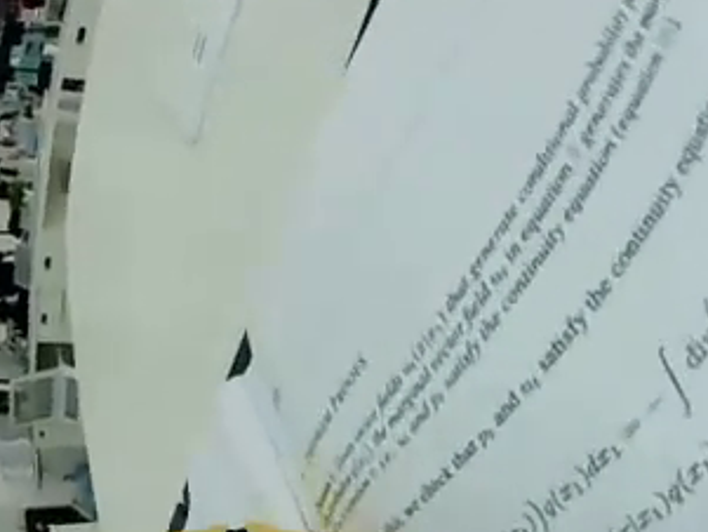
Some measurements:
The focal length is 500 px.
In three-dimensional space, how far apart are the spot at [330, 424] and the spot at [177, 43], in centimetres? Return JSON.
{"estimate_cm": 26.7}
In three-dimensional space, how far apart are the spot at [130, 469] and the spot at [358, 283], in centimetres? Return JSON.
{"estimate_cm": 32.9}
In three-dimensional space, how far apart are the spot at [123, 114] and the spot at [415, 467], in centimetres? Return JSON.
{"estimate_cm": 43.1}
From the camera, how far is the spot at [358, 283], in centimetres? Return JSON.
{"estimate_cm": 11.1}
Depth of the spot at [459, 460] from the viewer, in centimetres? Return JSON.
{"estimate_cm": 8.3}
